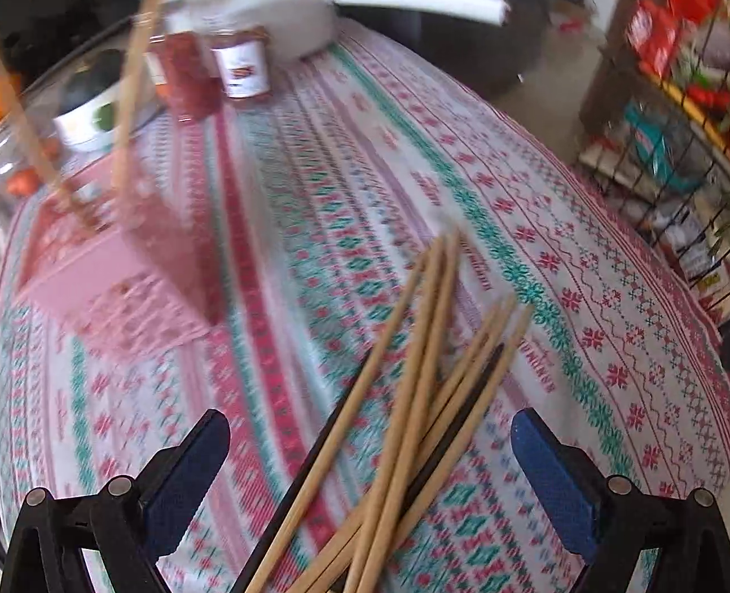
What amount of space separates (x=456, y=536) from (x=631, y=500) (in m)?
0.105

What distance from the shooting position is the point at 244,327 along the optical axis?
19.3cm

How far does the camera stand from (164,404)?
0.171m

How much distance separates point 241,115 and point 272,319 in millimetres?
243

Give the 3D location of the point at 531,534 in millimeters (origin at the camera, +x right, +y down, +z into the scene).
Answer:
(81, 114, 125)

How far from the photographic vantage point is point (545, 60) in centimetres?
112.0

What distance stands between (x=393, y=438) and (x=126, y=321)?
0.148 m

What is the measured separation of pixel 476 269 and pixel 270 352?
0.428 feet

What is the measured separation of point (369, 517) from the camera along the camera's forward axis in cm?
13.4

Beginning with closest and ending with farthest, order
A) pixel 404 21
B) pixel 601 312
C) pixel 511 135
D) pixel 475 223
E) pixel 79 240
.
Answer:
pixel 79 240
pixel 601 312
pixel 475 223
pixel 511 135
pixel 404 21

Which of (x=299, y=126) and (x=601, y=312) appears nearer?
(x=601, y=312)

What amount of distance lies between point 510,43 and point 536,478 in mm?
1019

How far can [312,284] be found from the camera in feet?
0.675

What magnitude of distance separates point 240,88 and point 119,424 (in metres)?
0.303

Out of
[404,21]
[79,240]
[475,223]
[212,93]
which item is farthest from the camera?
[404,21]

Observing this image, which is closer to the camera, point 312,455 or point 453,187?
point 312,455

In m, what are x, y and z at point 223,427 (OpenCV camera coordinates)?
(-0.045, 0.040, 0.097)

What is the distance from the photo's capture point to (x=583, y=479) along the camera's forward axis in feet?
0.204

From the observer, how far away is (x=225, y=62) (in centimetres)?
25.3

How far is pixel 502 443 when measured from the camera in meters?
0.152

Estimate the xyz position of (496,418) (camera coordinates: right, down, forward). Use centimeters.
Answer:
(6.6, 6.1, 15.9)

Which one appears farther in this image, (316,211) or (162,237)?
(316,211)

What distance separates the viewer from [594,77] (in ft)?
2.322
